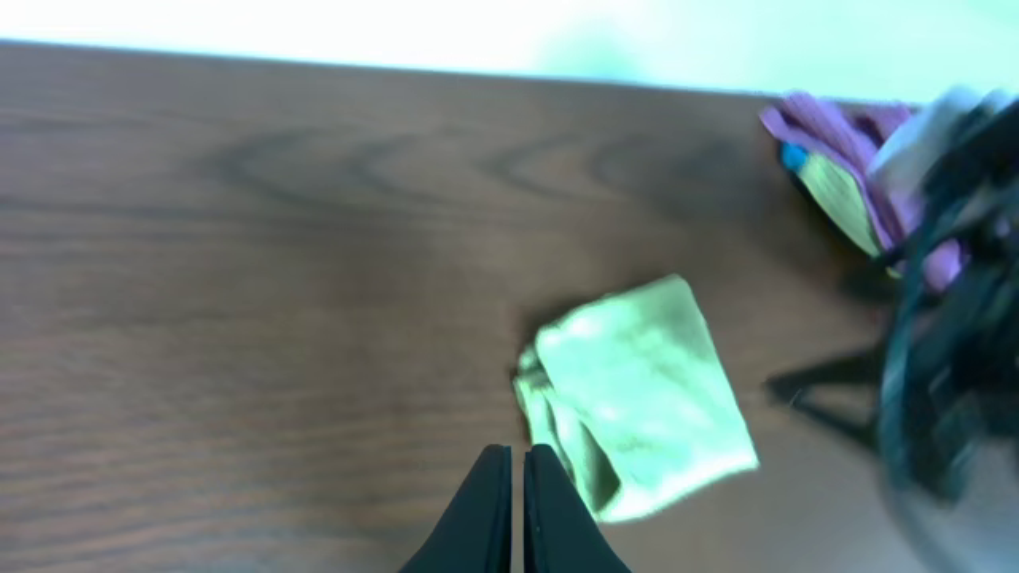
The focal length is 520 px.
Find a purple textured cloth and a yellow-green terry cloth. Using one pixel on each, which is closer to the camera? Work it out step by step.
Purple textured cloth: at (804, 121), depth ≈ 54.4 cm
Yellow-green terry cloth: at (624, 392), depth ≈ 33.2 cm
Comparison: 33.2 < 54.4
Answer: yellow-green terry cloth
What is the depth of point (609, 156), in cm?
46.9
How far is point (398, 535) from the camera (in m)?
0.289
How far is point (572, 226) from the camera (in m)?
0.421
